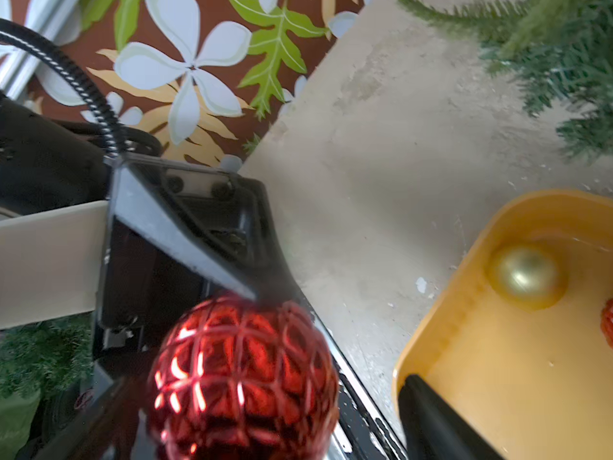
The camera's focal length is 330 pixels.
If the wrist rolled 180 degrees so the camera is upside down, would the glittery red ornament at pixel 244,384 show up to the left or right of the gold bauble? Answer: right
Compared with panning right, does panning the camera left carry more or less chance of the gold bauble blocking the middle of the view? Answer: less
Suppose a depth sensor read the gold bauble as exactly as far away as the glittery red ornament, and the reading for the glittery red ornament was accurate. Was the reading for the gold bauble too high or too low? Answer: too low
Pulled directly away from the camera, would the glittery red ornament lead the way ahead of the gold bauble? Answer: no
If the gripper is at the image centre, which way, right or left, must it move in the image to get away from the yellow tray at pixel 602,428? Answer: left
